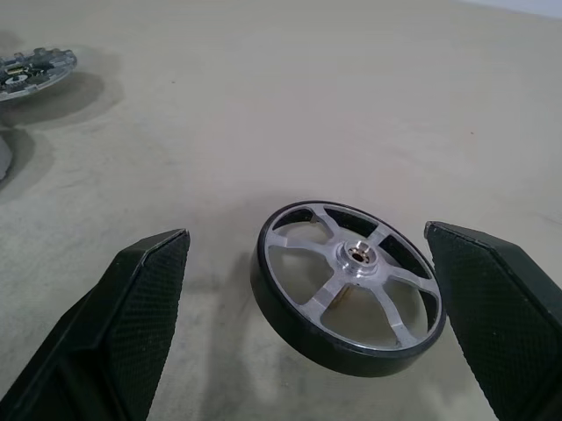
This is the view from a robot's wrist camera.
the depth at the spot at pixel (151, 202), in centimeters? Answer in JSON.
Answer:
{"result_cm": 17.1}
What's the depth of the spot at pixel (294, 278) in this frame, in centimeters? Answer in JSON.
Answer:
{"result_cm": 14.6}
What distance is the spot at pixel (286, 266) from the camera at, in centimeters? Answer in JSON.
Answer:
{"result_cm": 14.9}
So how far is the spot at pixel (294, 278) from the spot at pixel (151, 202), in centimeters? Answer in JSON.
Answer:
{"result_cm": 8.1}
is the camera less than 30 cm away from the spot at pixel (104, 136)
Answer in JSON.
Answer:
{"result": true}
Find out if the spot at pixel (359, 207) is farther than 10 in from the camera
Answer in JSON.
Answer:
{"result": false}
